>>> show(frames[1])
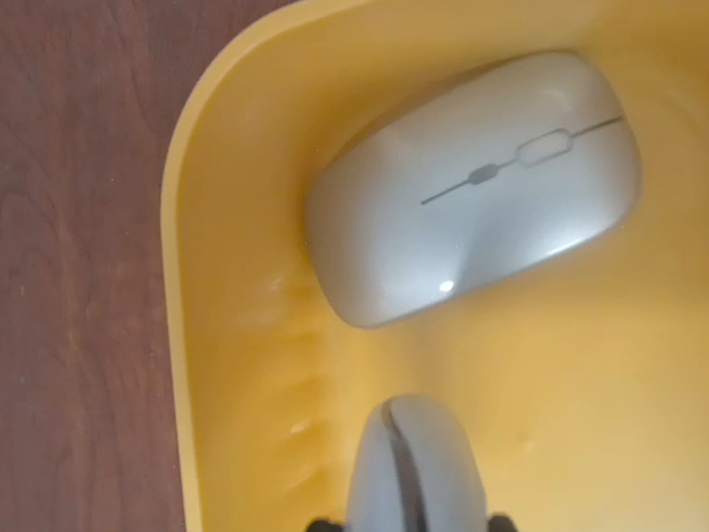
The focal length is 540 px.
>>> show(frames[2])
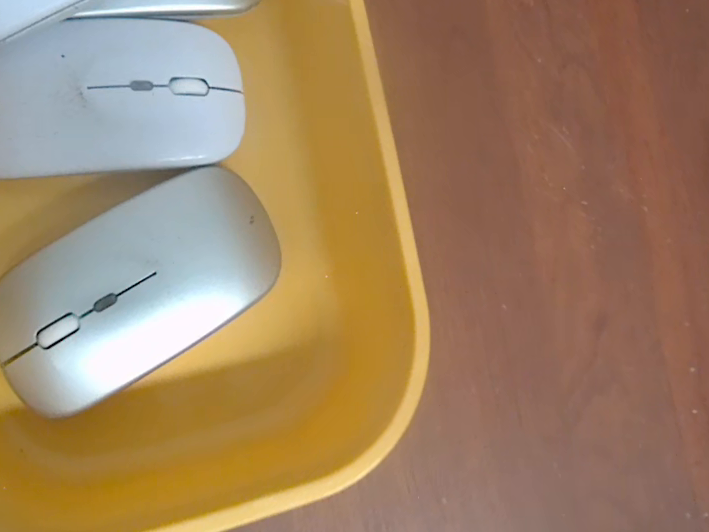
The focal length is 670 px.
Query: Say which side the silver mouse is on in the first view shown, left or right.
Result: right
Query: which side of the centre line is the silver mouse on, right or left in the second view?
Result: left
